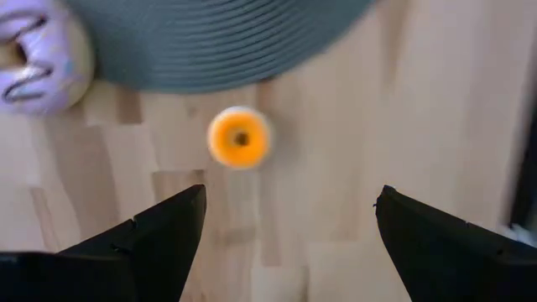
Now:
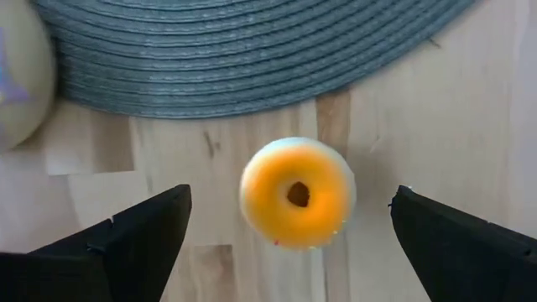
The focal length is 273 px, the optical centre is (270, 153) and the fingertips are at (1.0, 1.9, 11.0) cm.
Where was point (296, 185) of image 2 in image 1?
[241, 133]
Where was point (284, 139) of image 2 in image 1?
[235, 107]
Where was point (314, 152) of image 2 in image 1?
[251, 116]
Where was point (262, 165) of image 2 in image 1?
[222, 122]
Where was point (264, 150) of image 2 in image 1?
[223, 113]
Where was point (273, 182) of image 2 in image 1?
[228, 131]
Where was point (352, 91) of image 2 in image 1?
[276, 79]
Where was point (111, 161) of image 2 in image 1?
[127, 117]
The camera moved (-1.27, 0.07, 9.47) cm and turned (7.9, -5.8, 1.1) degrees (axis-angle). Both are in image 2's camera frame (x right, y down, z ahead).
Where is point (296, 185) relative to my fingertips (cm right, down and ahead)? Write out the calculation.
Match in image 1: (241, 133)
Lens distortion: small
With the camera's turn undone = (241, 133) rotated by (-7.9, 5.8, -1.1) degrees = (269, 171)
Shift in x = 269 - 296 = -27 px
Pixels from centre = 269 - 270 = -1 px
Depth = (focal length · move right - pixels from centre · move ahead) / shift = (273 · (-1.27) - (-1) · 9.47) / (-27) = (-346.71 - (-9.47)) / (-27) = -337.24 / (-27) = 12.5 cm
Right of the camera = (x - centre x) · depth / focal length = (296 - 270) · 12.5 / 273 = 1.2 cm
Down from the camera = (y - centre y) · depth / focal length = (185 - 153) · 12.5 / 273 = 1.5 cm
Offset = (right, down, depth) - fingertips = (1.2, 1.5, 12.5) - (1.0, 1.9, 11.0) = (0.2, -0.4, 1.5) cm
If I closed now, would that point be between the fingertips? no
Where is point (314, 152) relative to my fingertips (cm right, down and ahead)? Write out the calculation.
Match in image 1: (251, 116)
Lens distortion: small
With the camera's turn undone = (251, 116) rotated by (-7.9, 5.8, -1.1) degrees = (278, 154)
Shift in x = 278 - 314 = -36 px
Pixels from centre = 278 - 270 = 8 px
Depth = (focal length · move right - pixels from centre · move ahead) / shift = (273 · (-1.27) - 8 · 9.47) / (-36) = (-346.71 - 75.76) / (-36) = -422.47 / (-36) = 11.7 cm
Right of the camera = (x - centre x) · depth / focal length = (314 - 270) · 11.7 / 273 = 1.9 cm
Down from the camera = (y - centre y) · depth / focal length = (152 - 153) · 11.7 / 273 = 0.0 cm
Offset = (right, down, depth) - fingertips = (1.9, 0.0, 11.7) - (1.0, 1.9, 11.0) = (0.9, -1.9, 0.7) cm
If I closed now, would that point be between the fingertips? maybe
